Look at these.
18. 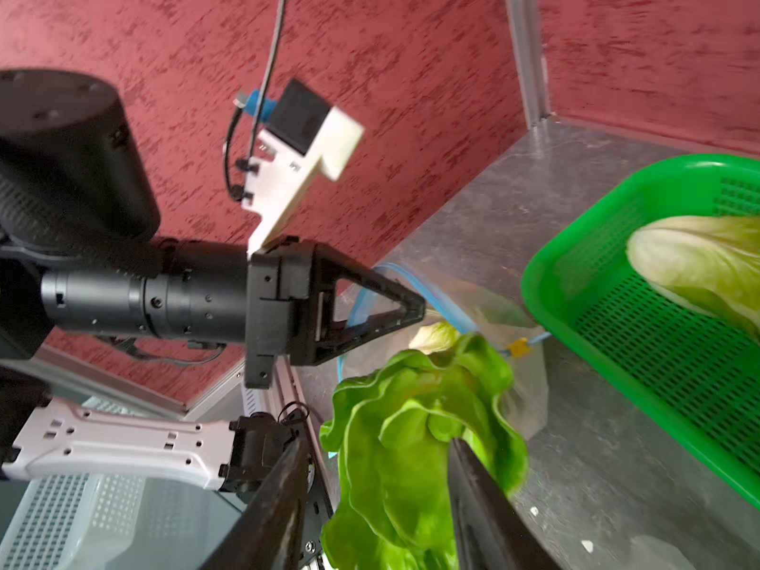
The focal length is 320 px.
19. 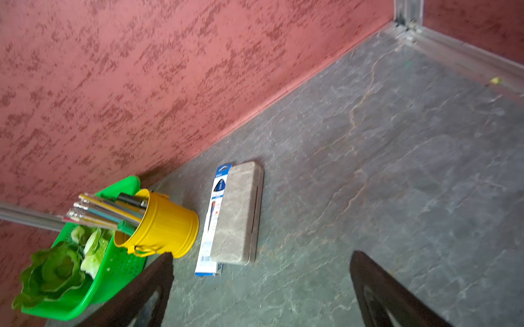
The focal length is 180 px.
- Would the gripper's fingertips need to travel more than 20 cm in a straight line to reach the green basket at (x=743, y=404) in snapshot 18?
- Yes
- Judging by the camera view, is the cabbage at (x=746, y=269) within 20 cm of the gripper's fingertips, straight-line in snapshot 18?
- No
